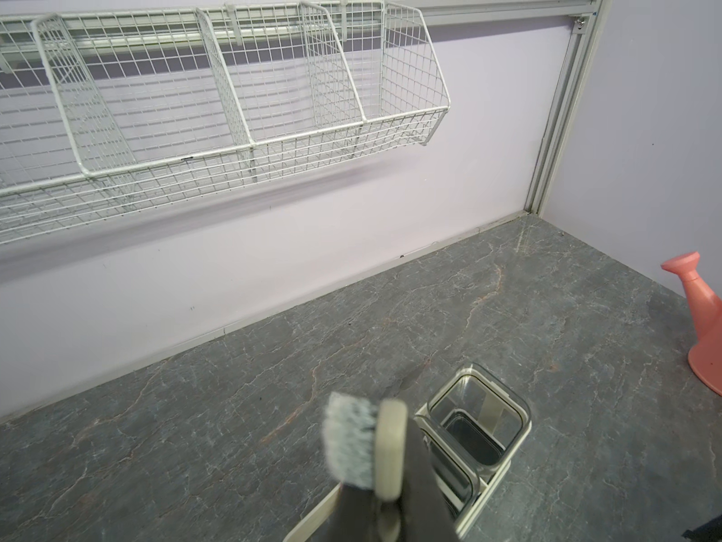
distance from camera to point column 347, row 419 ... 7.4 cm
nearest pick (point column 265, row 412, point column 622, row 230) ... point column 265, row 412
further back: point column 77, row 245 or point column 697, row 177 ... point column 697, row 177
